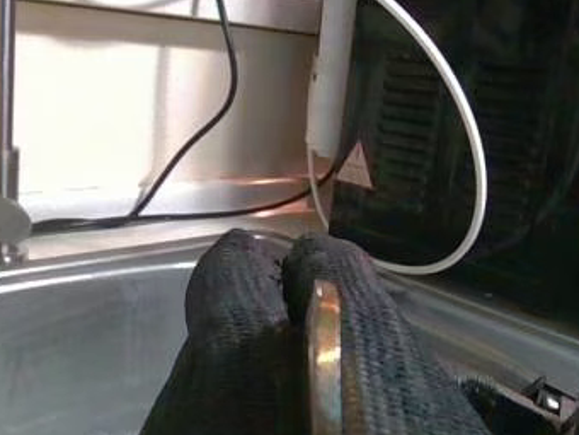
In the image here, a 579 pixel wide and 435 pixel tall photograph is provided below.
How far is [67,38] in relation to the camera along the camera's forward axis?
56.2cm

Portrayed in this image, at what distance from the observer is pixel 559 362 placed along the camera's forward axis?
0.476 metres

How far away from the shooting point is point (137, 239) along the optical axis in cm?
60.8

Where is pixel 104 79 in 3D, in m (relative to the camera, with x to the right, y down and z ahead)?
(-0.166, -0.123, 0.598)

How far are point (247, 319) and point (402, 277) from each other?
0.547m

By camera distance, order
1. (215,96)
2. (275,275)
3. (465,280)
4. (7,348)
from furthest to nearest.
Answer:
(215,96) > (465,280) > (7,348) > (275,275)

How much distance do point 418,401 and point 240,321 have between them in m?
0.020

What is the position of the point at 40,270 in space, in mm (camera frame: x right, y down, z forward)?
(-190, 41, 502)

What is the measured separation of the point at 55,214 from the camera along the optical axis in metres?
0.588

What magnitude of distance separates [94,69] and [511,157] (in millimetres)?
355

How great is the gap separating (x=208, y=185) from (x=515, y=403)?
0.574 m

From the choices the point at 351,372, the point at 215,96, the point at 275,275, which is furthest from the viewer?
the point at 215,96

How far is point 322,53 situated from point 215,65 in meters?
0.108

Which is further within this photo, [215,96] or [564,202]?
[215,96]

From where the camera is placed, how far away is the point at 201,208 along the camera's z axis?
2.309ft

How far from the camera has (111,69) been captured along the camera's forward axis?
23.67 inches

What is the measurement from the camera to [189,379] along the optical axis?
67 millimetres

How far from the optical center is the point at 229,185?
734 mm

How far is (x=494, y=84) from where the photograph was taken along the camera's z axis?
21.44 inches

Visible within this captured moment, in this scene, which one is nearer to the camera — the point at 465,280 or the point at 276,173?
the point at 465,280

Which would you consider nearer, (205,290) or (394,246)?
(205,290)

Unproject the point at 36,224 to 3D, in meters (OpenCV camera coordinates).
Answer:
(-0.218, 0.006, 0.571)

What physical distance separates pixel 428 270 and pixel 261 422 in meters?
0.526
